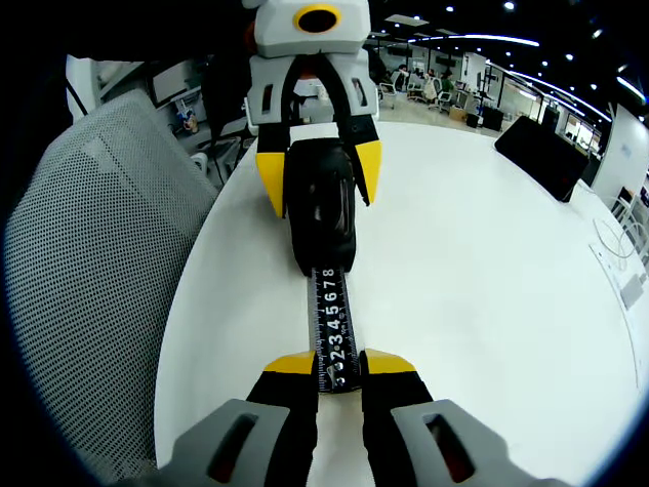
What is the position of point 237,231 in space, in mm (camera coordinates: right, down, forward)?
(-89, -13, 209)

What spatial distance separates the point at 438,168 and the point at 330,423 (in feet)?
1.09

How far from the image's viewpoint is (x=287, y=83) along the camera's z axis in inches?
5.10

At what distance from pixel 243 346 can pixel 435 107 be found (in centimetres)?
488.0

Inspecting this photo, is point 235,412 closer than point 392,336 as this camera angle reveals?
Yes

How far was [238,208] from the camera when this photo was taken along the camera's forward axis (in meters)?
0.24

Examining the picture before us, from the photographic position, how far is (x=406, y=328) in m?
0.13

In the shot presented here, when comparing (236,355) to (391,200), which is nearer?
(236,355)

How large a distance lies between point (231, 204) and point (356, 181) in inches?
6.32

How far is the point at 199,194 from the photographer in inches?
9.76

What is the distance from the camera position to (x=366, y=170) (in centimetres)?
15.2

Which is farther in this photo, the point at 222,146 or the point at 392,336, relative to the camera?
the point at 222,146

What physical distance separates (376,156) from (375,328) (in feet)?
0.40

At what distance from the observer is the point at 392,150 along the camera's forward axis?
0.33 metres

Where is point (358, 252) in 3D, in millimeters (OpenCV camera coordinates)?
(28, 8, 179)

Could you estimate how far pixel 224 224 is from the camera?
0.22 meters

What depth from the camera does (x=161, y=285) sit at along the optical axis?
17.3 cm

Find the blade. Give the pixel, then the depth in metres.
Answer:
(330,307), 0.135 metres
